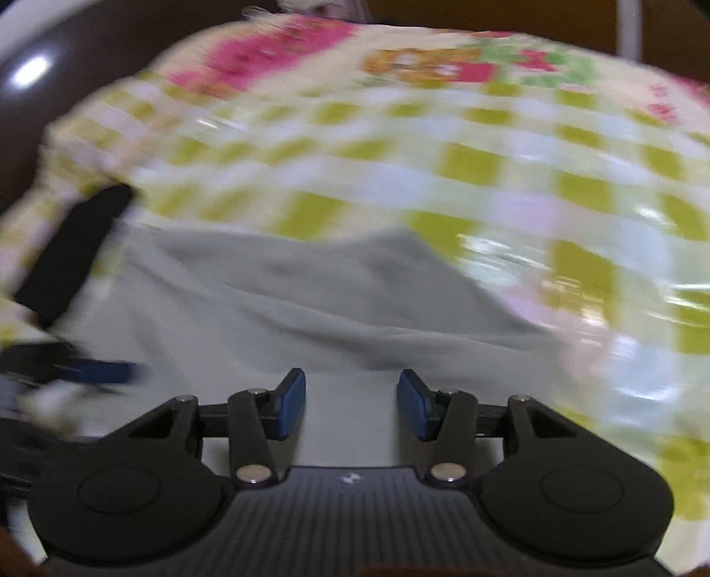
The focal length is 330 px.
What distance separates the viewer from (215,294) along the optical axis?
0.229 m

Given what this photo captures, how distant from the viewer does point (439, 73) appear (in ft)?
1.555

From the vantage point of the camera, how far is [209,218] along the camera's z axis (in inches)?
12.72

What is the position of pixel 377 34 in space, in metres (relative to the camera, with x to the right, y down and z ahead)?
(0.097, -0.859, 0.824)

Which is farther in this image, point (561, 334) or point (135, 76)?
point (135, 76)

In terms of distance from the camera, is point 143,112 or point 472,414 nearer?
point 472,414

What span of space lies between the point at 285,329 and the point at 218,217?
18.7cm

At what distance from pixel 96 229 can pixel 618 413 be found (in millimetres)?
586

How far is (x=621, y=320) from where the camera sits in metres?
0.160

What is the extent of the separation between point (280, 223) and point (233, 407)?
0.722 feet

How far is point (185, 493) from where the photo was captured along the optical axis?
0.152 ft

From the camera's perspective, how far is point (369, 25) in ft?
2.975

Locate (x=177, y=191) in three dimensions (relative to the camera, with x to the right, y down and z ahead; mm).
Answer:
(-234, -146, 394)

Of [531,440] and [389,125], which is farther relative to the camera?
[389,125]

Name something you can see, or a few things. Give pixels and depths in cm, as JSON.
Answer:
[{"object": "pants", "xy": [310, 302], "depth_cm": 20.7}, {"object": "folded black garment", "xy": [66, 257], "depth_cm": 34.2}]

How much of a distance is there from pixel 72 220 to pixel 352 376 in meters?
0.509

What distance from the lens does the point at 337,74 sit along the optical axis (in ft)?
2.023

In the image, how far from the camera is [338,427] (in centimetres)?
14.6
